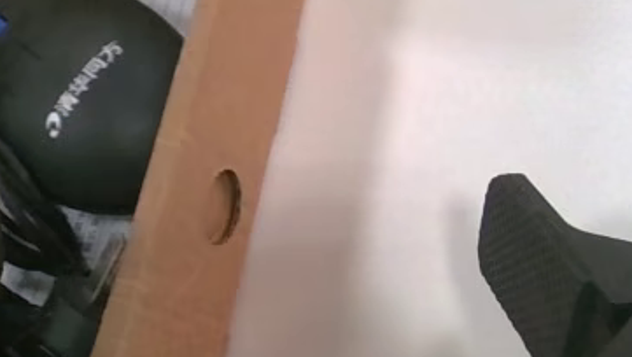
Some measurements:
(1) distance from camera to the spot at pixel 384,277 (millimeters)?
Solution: Around 182 millimeters.
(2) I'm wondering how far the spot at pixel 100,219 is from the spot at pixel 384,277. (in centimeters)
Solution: Around 7.4 centimeters.
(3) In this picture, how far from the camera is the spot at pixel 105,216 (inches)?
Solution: Around 7.6 inches.
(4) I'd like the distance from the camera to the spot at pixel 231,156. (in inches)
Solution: Around 6.8 inches.
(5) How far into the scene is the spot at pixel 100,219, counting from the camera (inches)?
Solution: Around 7.7 inches.
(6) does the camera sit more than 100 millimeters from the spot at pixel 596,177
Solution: Yes.
